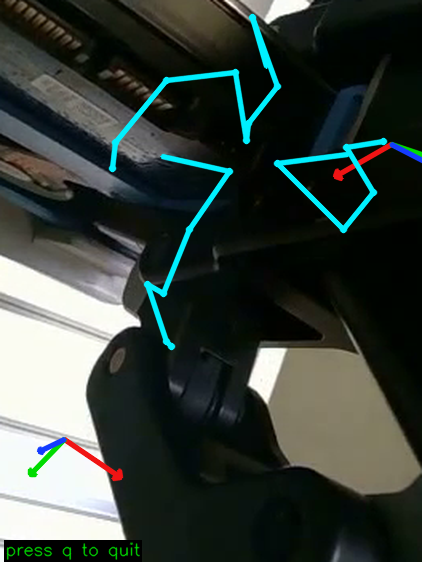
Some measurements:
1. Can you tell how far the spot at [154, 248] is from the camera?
0.126 m
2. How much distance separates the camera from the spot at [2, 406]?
0.228 m
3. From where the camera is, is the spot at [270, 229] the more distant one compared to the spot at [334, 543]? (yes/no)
yes
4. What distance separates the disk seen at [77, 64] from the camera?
0.097 m
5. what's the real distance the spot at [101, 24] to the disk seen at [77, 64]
0.009 m
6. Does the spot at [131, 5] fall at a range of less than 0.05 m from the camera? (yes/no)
no
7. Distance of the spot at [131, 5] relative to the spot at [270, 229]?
0.039 m
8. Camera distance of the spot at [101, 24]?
0.091 m
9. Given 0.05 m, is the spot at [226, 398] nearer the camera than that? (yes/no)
no
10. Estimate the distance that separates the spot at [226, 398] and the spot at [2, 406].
0.146 m
